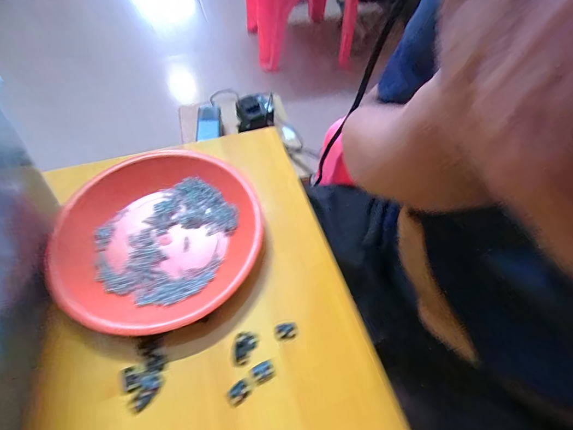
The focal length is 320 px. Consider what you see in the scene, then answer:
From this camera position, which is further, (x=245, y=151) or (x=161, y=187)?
(x=245, y=151)

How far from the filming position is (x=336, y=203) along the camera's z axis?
431mm

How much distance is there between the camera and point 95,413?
25.0 cm

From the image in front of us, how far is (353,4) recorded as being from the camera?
3.955 ft

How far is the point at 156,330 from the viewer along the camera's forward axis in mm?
261

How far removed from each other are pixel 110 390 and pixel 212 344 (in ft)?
0.28

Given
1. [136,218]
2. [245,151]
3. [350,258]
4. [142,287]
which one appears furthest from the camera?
[245,151]

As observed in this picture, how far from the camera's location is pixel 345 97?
110.2cm

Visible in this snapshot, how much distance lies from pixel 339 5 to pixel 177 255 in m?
1.73

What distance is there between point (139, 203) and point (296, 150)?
476 millimetres

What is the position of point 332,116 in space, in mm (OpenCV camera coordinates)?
(161, -344, 1119)

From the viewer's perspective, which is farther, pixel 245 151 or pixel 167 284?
pixel 245 151

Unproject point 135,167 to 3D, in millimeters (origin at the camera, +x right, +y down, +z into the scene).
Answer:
(-166, -52, 351)

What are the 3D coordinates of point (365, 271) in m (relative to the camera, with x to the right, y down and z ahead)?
(0.092, 0.066, 0.373)

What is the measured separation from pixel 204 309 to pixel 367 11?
1.46 meters

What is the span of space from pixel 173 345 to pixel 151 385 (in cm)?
3.3

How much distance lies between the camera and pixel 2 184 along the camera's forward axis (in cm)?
26.5

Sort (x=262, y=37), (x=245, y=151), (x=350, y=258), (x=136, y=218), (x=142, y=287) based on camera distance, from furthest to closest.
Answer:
(x=262, y=37)
(x=245, y=151)
(x=350, y=258)
(x=136, y=218)
(x=142, y=287)

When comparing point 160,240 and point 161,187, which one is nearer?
point 160,240

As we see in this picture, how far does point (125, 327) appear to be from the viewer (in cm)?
26.1

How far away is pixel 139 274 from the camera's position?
11.94 inches

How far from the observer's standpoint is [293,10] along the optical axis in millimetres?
1313

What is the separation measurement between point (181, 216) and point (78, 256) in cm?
10.0
